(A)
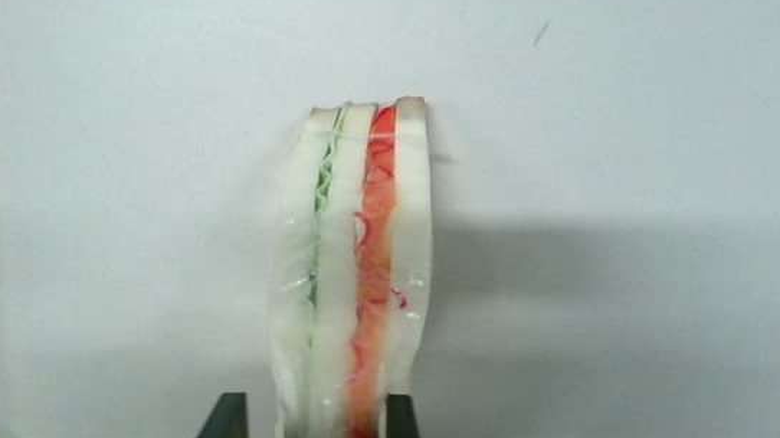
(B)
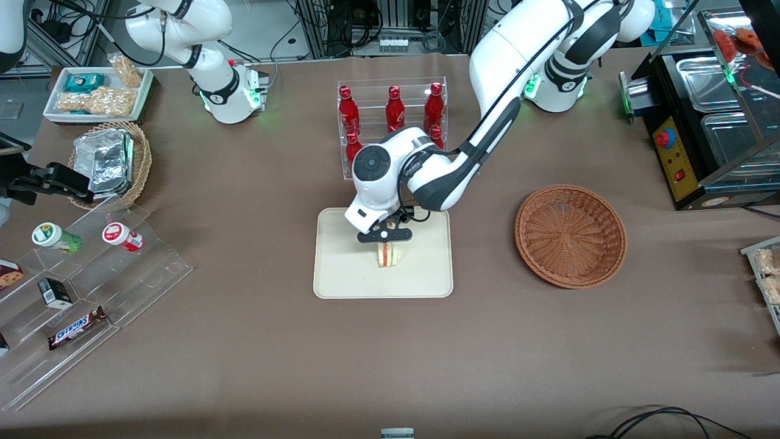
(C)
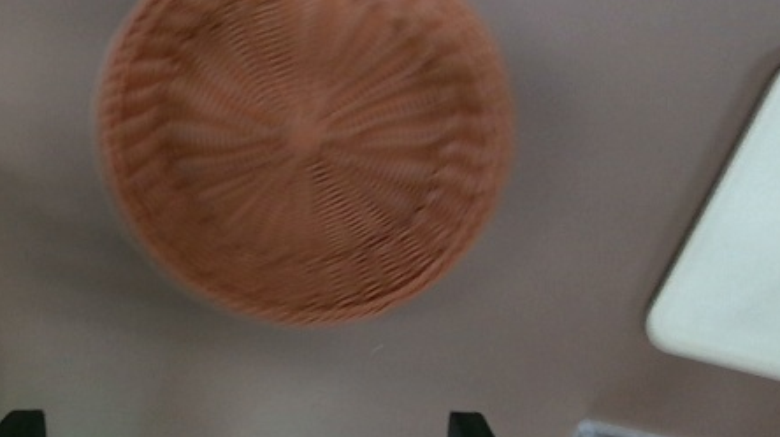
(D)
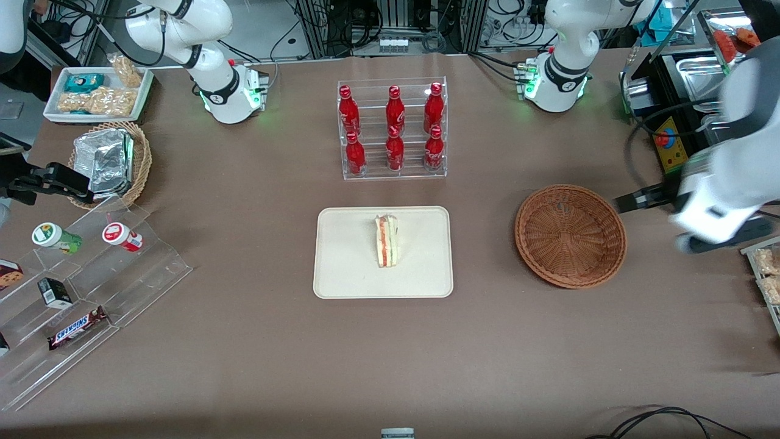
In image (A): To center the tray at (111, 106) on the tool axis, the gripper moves 9 cm left and 10 cm up.
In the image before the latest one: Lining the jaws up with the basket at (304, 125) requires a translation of 2 cm right and 5 cm up.
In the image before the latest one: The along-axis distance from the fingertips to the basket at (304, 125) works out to 37 cm.
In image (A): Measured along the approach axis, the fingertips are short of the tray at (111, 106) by 8 cm.
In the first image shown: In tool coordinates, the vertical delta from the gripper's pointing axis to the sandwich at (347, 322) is 3 cm up.
